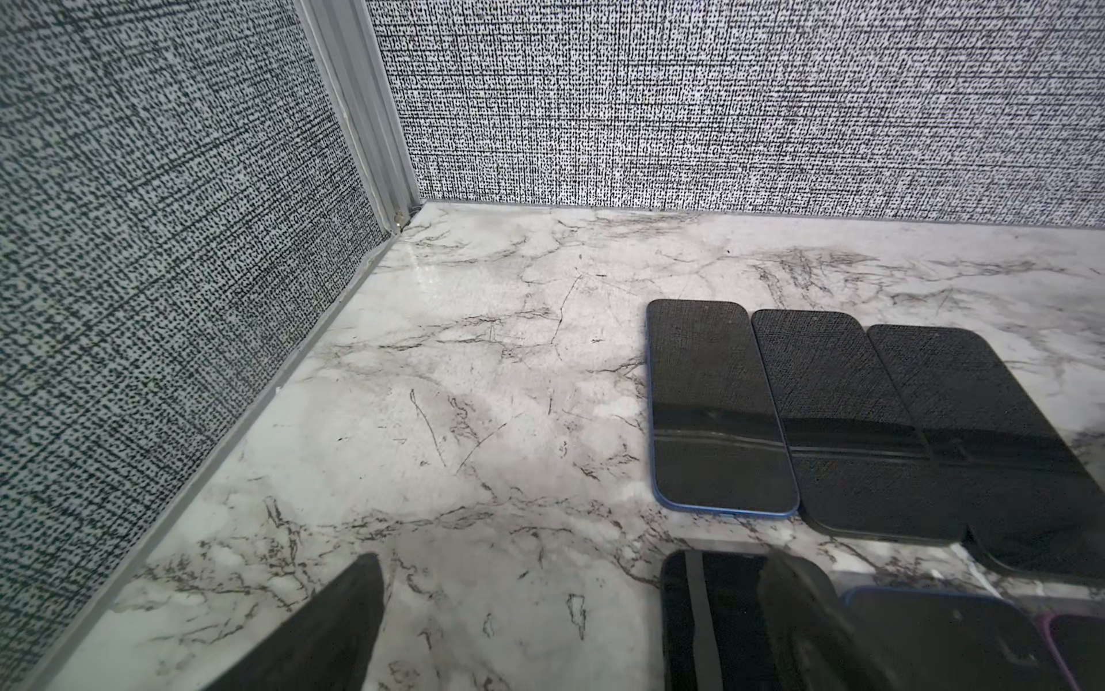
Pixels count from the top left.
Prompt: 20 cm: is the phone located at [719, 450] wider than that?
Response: no

